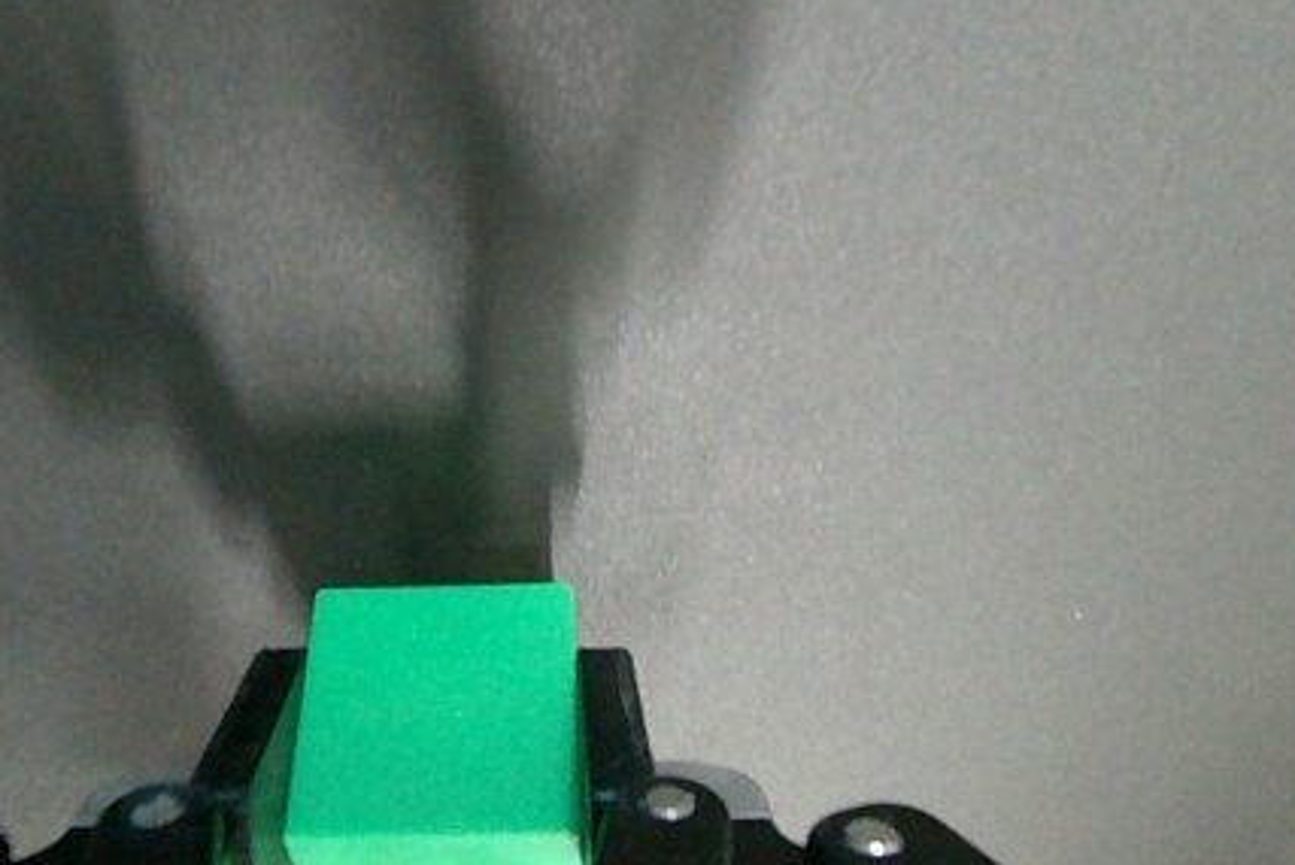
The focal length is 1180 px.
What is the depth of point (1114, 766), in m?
0.215
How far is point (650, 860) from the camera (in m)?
0.107
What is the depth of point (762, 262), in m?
0.145
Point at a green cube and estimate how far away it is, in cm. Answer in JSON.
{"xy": [438, 808], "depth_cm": 12.8}
